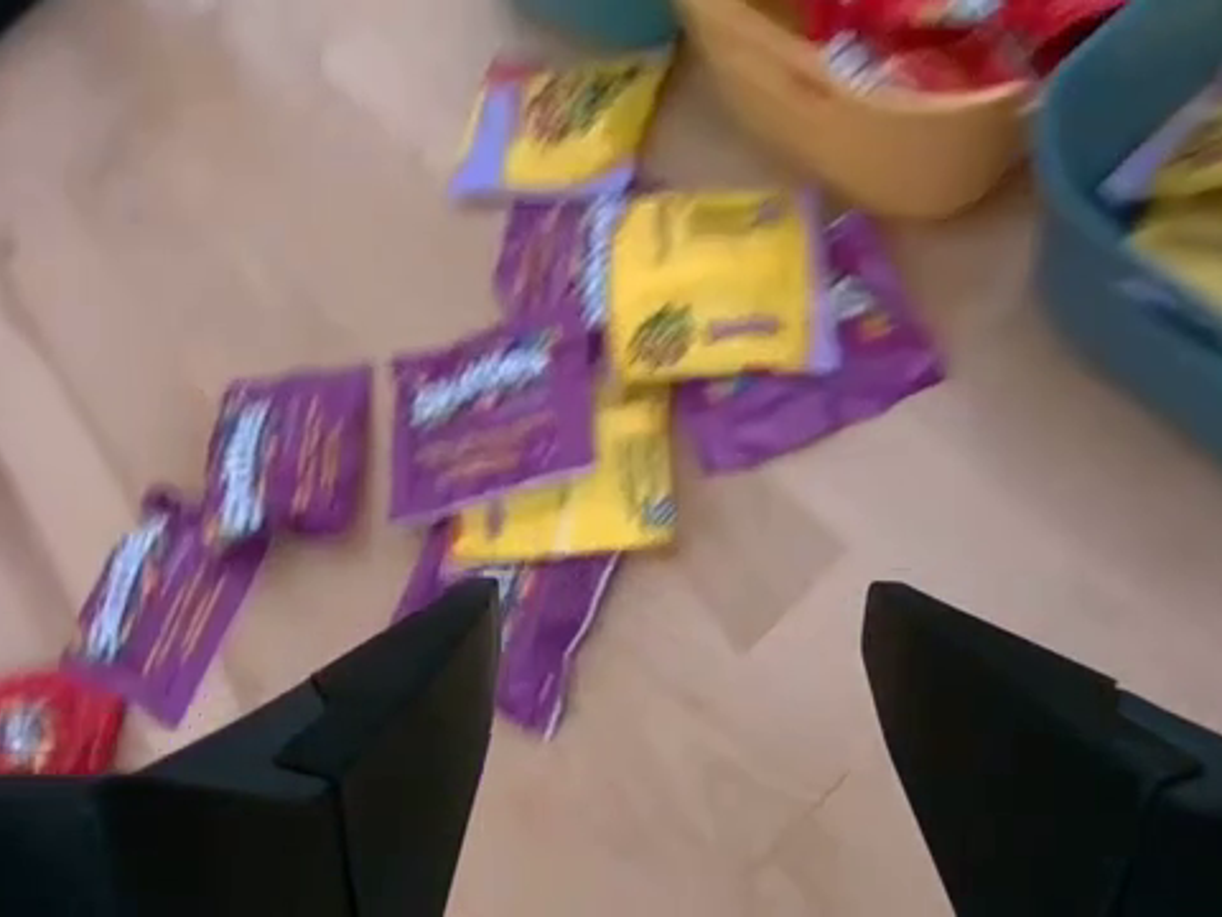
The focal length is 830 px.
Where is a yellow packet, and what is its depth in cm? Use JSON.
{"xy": [711, 291], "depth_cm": 28.7}
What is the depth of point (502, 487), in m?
0.287
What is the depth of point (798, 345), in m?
0.276
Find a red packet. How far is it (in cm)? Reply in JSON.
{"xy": [36, 722], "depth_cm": 31.6}
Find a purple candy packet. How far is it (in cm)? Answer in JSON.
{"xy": [166, 594], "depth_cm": 32.2}
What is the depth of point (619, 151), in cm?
32.5
